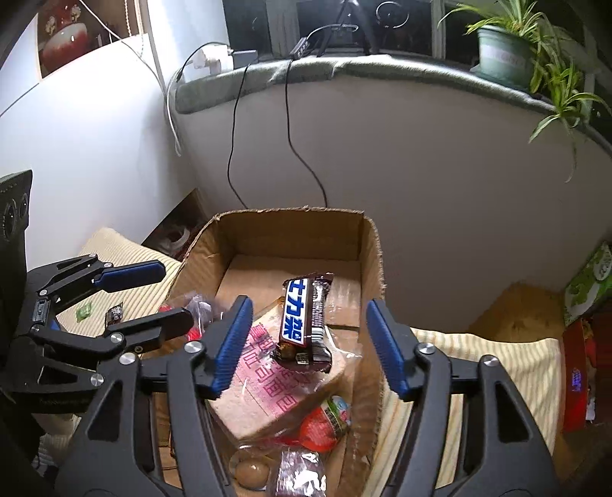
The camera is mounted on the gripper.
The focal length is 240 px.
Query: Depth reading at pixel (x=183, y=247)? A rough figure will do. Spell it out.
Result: Sixty-eight centimetres
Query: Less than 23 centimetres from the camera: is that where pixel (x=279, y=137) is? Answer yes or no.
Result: No
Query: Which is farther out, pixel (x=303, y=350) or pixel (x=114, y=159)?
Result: Pixel (x=114, y=159)
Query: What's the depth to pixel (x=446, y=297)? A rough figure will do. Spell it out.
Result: Fifty-eight centimetres
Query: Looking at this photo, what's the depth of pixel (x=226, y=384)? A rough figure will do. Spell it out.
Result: Seven centimetres
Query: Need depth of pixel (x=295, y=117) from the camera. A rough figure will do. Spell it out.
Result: Forty centimetres
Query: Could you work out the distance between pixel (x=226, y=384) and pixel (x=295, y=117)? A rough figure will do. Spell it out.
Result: Forty-three centimetres
